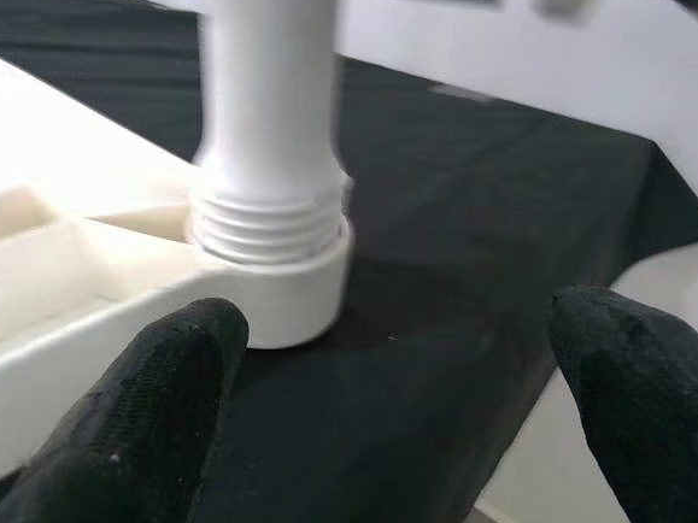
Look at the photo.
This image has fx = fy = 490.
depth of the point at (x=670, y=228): 18.3 inches.
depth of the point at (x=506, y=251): 11.5 inches.
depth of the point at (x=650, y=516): 2.7 inches.
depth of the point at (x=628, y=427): 2.9 inches.
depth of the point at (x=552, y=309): 4.0 inches.
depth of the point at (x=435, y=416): 7.7 inches.
